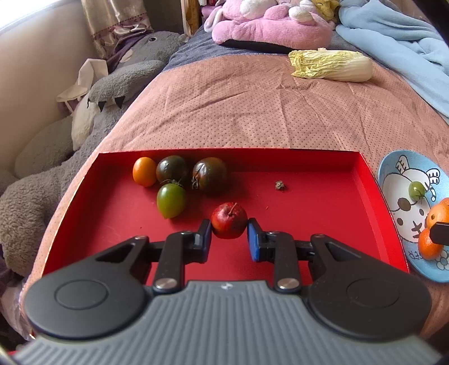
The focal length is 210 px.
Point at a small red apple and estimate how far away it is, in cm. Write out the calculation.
Pixel: (228, 218)
Edges: (225, 202), (233, 238)
Apparent span = √((233 − 225)² + (238 − 202)²) = 37 px
Physical span ≈ 2.6 cm
Distance = focal length × physical span ÷ apparent span = 210 × 2.6 ÷ 37 = 14.8 cm
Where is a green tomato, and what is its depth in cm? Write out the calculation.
Pixel: (172, 199)
Edges: (171, 183), (171, 218)
Apparent span = 218 − 183 = 35 px
Physical span ≈ 3.3 cm
Distance = focal length × physical span ÷ apparent span = 210 × 3.3 ÷ 35 = 19.8 cm
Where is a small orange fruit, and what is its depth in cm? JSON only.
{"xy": [144, 170], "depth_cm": 21.6}
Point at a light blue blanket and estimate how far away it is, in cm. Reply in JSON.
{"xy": [368, 24], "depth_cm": 55.6}
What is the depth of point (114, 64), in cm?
97.7
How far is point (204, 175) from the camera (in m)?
0.20
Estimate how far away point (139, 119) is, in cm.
32.3
